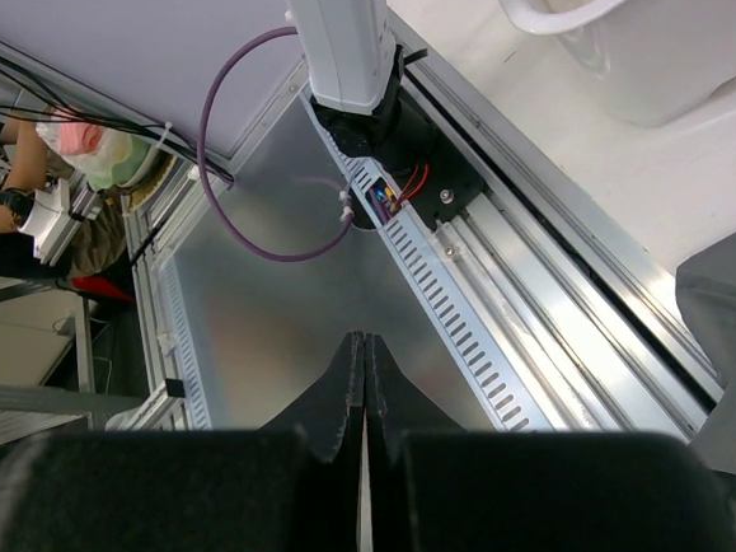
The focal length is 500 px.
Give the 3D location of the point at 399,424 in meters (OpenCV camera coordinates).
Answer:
(0.005, 0.025, 0.082)

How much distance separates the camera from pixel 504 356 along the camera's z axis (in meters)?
0.410

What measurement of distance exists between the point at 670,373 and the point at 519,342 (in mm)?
110

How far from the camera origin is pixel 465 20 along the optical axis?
0.545m

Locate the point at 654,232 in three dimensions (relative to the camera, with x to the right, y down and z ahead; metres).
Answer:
(0.210, -0.032, 0.362)

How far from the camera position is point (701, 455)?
0.243 m

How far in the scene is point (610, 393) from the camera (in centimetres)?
35.0

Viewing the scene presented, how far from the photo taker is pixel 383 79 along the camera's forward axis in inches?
15.22

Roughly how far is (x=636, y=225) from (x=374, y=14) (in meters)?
0.242

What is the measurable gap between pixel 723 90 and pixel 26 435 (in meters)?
2.555

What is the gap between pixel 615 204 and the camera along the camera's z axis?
38.5 centimetres

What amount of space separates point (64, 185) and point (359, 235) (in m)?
1.007

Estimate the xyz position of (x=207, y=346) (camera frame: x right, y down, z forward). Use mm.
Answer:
(-225, 99, 700)

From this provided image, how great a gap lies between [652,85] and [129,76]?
622 millimetres

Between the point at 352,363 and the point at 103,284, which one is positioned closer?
the point at 352,363

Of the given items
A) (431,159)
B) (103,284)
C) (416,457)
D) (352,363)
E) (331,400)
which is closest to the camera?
(416,457)

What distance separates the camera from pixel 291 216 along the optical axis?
653 mm

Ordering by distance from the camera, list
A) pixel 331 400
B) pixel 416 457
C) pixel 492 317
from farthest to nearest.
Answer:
pixel 492 317 → pixel 331 400 → pixel 416 457

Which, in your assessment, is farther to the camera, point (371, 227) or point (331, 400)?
point (371, 227)

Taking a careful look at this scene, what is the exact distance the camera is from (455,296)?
0.456m

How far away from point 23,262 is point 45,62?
826 millimetres

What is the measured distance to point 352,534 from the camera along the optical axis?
0.065 metres

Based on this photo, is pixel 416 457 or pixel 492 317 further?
pixel 492 317
